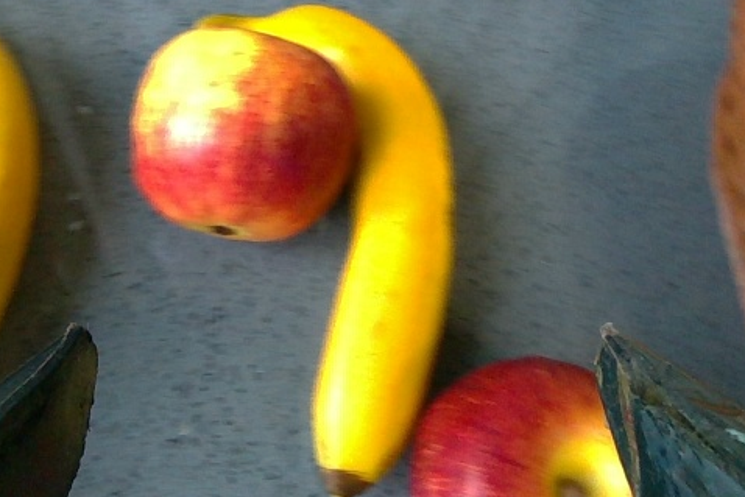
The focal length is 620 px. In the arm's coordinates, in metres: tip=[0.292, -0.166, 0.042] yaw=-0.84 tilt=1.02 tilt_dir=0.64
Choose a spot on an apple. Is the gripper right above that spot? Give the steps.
Apple: at (243, 117)
Going straight down, the gripper lands at: (246, 451)
Gap right in the image ≈ -0.014 m
Gap up in the image ≈ 0.081 m
Image right, in the arm's axes = (cos(yaw), sin(yaw)) = (cos(-0.84), sin(-0.84)) = (0.667, -0.745)
Image up, in the arm's axes = (-sin(yaw), cos(yaw)) = (0.745, 0.667)
Move = gap right * image right + gap up * image up = -0.014 * (0.667, -0.745) + 0.081 * (0.745, 0.667) = (0.051, 0.064) m
Goal = tip + move = (0.292, -0.166) + (0.051, 0.064) = (0.343, -0.102) m
Length of the move = sqrt(0.051^2 + 0.064^2) = 0.082 m
Lined up (within 0.02 m)? 0.082 >= 0.02, so no
